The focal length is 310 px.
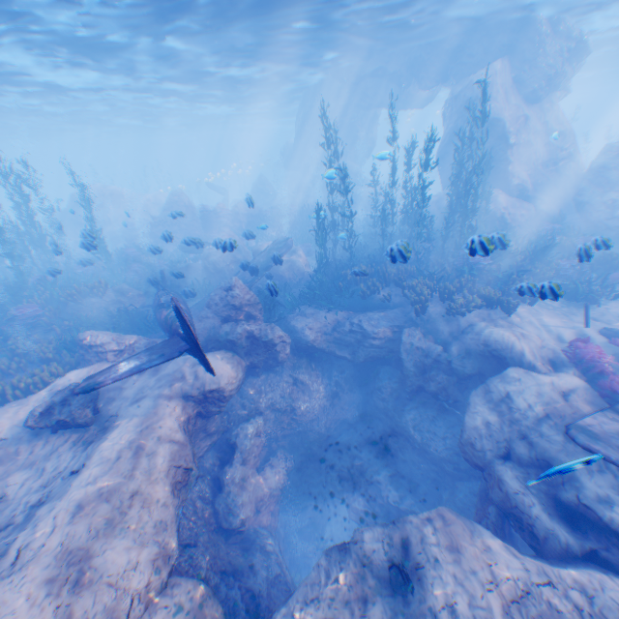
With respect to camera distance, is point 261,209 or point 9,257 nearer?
point 9,257

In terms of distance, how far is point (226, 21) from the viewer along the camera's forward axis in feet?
51.4

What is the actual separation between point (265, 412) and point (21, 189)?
65.9 ft

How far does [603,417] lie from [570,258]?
36.8 feet

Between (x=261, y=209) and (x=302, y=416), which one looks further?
(x=261, y=209)

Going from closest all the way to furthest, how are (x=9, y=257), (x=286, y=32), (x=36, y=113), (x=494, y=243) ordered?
(x=494, y=243), (x=9, y=257), (x=286, y=32), (x=36, y=113)

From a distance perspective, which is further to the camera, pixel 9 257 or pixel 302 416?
pixel 9 257

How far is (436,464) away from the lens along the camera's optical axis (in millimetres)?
11289

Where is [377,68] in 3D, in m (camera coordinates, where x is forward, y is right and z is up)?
(23.44, 5.16, 18.27)

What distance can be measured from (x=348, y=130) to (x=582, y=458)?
1392 inches

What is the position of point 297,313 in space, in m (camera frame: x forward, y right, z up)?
(13.55, -0.53, -0.19)

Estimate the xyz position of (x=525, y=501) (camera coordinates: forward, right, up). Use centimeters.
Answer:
(668, 467, -414)

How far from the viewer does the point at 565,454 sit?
681cm

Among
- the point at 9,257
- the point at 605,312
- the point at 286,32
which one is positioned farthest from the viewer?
the point at 286,32

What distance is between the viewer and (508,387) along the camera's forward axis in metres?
8.62

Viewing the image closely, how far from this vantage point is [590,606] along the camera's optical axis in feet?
16.3

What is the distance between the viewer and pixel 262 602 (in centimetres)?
795

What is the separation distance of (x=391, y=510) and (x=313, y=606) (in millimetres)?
7623

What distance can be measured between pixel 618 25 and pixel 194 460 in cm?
3701

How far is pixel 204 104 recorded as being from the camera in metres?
35.3

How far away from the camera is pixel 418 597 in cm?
528

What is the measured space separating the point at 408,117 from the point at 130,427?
142ft

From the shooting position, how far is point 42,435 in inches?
305
